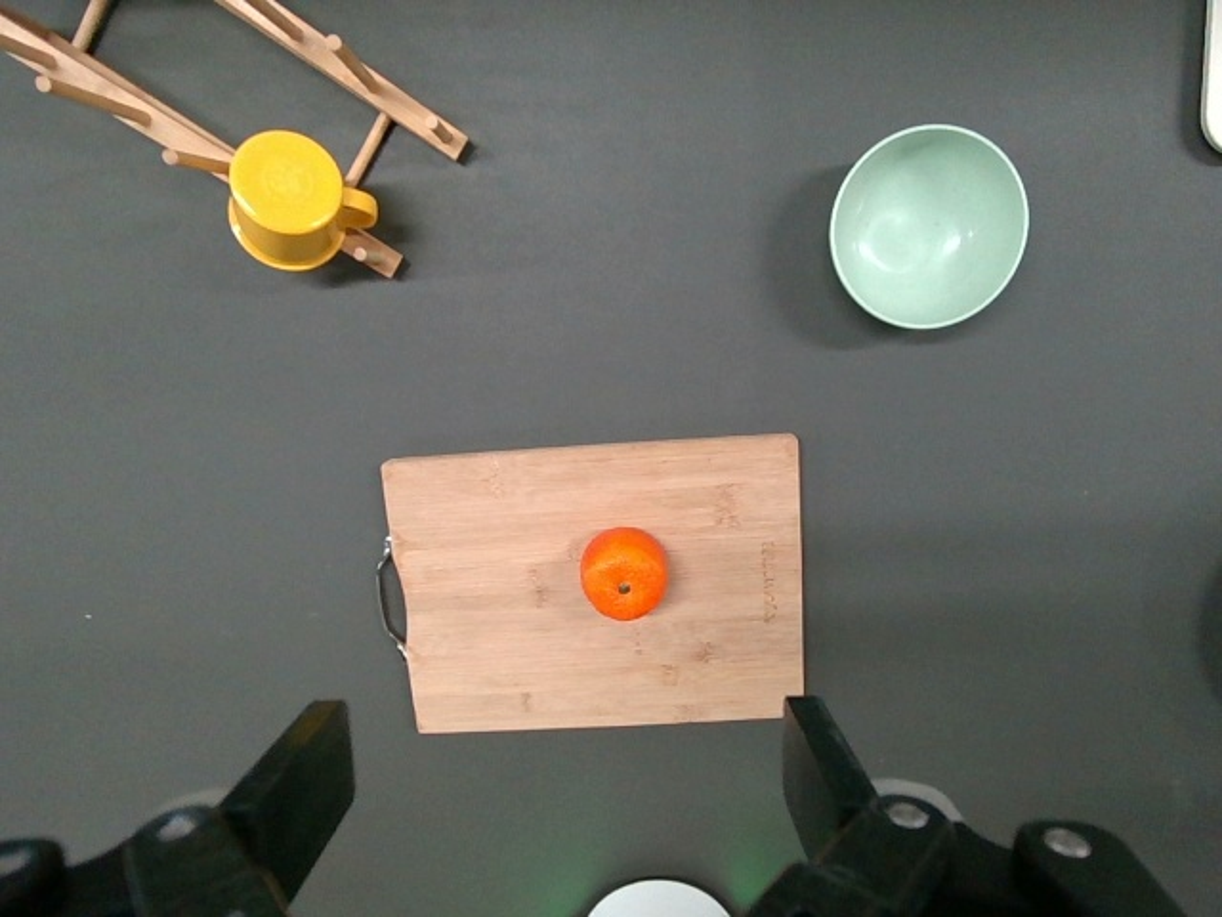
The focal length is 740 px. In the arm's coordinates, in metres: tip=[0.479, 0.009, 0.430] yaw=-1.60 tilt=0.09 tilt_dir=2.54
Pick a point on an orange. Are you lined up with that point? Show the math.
Orange: pixel (623, 572)
Where the gripper would land: (630, 457)
Error right in the picture ≈ -0.005 m
Error up in the picture ≈ -0.077 m
Picture right, in the arm's axes = (cos(yaw), sin(yaw)) = (cos(-1.60), sin(-1.60)) = (-0.029, -1.000)
Picture up, in the arm's axes = (-sin(yaw), cos(yaw)) = (1.000, -0.029)
Move = error right * picture right + error up * picture up = -0.005 * (-0.029, -1.000) + (-0.077) * (1.000, -0.029) = (-0.077, 0.007) m
Goal = tip + move = (0.479, 0.009) + (-0.077, 0.007) = (0.402, 0.016) m
Distance to move = sqrt((-0.077)^2 + 0.007^2) = 0.077 m
Lined up (within 0.02 m)? 0.077 >= 0.02, so no
